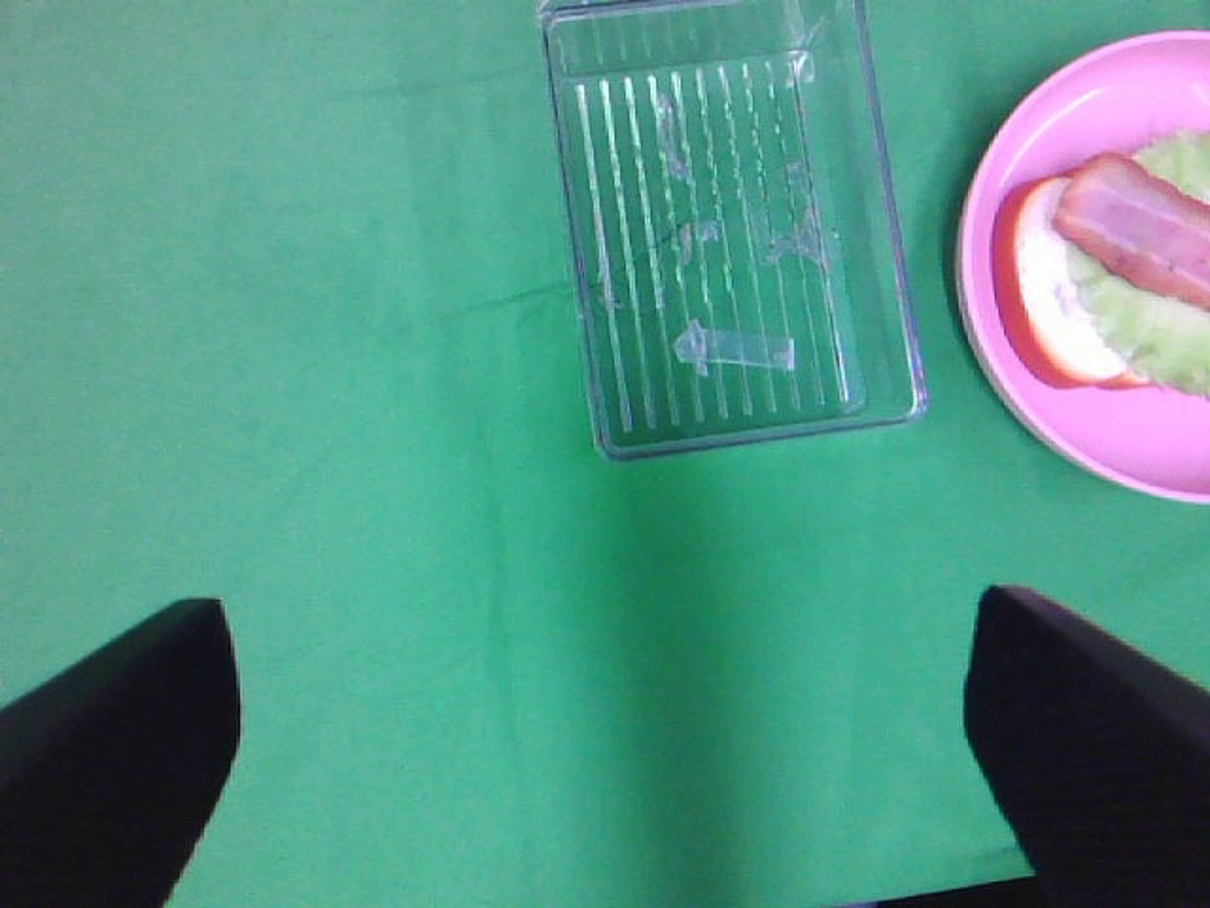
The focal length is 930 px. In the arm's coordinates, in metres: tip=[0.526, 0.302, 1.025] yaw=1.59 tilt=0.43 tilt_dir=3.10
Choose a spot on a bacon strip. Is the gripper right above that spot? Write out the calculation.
Bacon strip: at (1120, 212)
Going straight down, the gripper lands at: (566, 528)
Gap right in the image ≈ 0.233 m
Gap up in the image ≈ 0.140 m
Image right, in the arm's axes = (cos(yaw), sin(yaw)) = (cos(1.59), sin(1.59)) = (-0.019, 1.000)
Image up, in the arm's axes = (-sin(yaw), cos(yaw)) = (-1.000, -0.019)
Move = gap right × image right + gap up × image up = 0.233 × (-0.019, 1.000) + 0.140 × (-1.000, -0.019) = (-0.144, 0.230) m
New position = tip + move = (0.526, 0.302) + (-0.144, 0.230) = (0.382, 0.532) m
Distance to move = √((-0.144)² + 0.230²) = 0.271 m
Lined up (within 0.02 m)? 0.271 ≥ 0.02, so no
